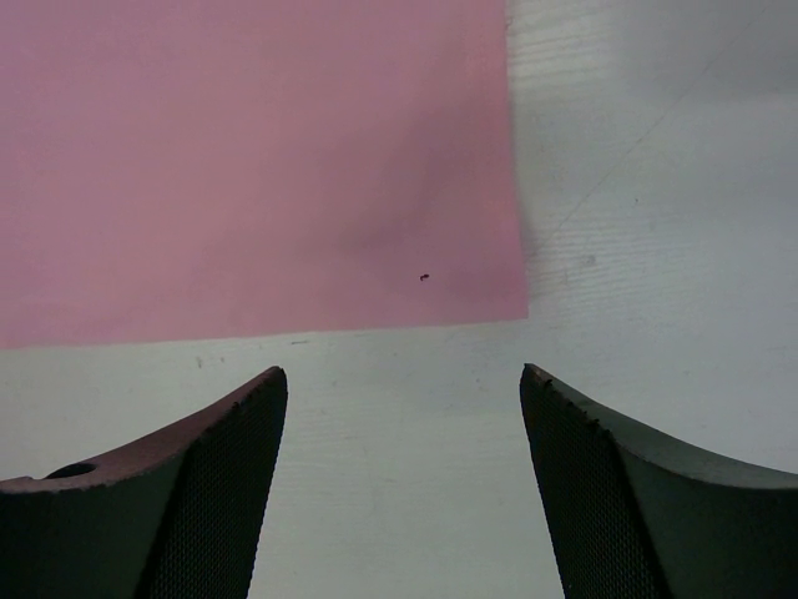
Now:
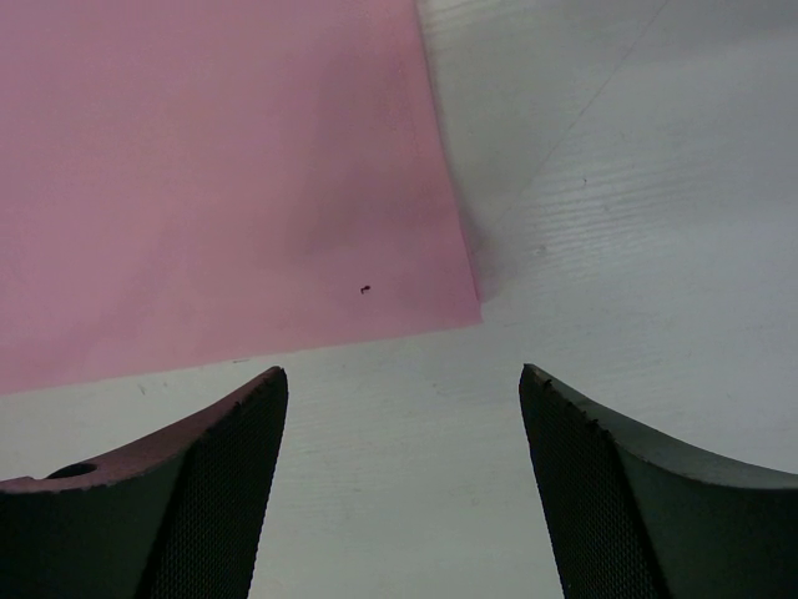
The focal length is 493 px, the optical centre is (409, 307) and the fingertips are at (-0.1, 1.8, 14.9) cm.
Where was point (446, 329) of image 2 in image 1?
[495, 324]
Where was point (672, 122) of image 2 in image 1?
[717, 154]
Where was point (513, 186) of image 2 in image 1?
[571, 200]
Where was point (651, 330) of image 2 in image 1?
[684, 342]
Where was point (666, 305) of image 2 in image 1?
[699, 320]
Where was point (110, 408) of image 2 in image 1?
[165, 379]
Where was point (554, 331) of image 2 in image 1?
[594, 336]
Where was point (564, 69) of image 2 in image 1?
[628, 102]
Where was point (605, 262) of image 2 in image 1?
[647, 276]
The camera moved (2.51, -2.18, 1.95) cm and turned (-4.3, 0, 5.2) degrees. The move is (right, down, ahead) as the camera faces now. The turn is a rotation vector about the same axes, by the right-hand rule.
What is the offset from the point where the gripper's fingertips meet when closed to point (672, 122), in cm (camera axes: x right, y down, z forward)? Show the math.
Match in image 1: (717, 154)
Lens distortion: small
Corrected for the turn = (717, 154) rotated by (4.3, 0, -5.2) degrees = (709, 84)
Parallax in y = 84 - 122 = -38 px
Pixels from centre = 84 - 307 = -223 px
Depth = (focal length · move down - pixels from centre · move ahead) / parallax = (493 · (-2.18) - (-223) · 1.95) / (-38) = (-1074.74 - (-434.85)) / (-38) = -639.89 / (-38) = 16.8 cm
Right of the camera ≈ 9.2 cm
Down from the camera ≈ -6.3 cm
Offset = (right, down, depth) - fingertips = (9.2, -6.3, 16.8) - (-0.1, 1.8, 14.9) = (9.3, -8.1, 1.9) cm
Between the fingers? no
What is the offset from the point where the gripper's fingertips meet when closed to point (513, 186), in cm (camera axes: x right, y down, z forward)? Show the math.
Match in image 1: (571, 200)
Lens distortion: small
Corrected for the turn = (571, 200) rotated by (4.3, 0, -5.2) degrees = (562, 146)
Parallax in x = 562 - 513 = 49 px
Pixels from centre = 562 - 409 = 153 px
Depth = (focal length · move right - pixels from centre · move ahead) / parallax = (493 · 2.51 - 153 · 1.95) / 49 = (1237.43 - 298.35) / 49 = 939.08 / 49 = 19.2 cm
Right of the camera = (x - centre x) · depth / focal length = (513 - 409) · 19.2 / 493 = 4.1 cm
Down from the camera = (y - centre y) · depth / focal length = (186 - 307) · 19.2 / 493 = -4.7 cm
Offset = (right, down, depth) - fingertips = (4.1, -4.7, 19.2) - (-0.1, 1.8, 14.9) = (4.2, -6.5, 4.3) cm
Between the fingers? no
